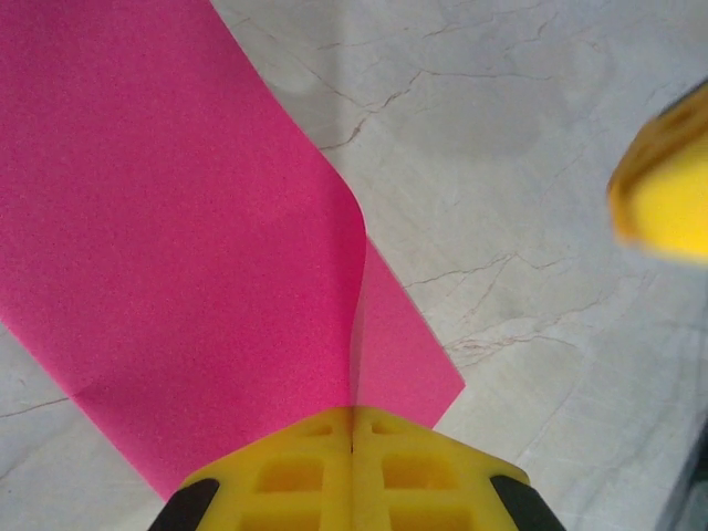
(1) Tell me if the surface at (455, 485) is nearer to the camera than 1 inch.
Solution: nope
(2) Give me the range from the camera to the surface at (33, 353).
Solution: Somewhere near 3.9 inches.
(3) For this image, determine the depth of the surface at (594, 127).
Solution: The depth is 9.3 inches.
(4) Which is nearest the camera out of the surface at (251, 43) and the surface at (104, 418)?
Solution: The surface at (104, 418), I think.
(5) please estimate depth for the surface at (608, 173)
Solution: Roughly 9.4 inches from the viewpoint.
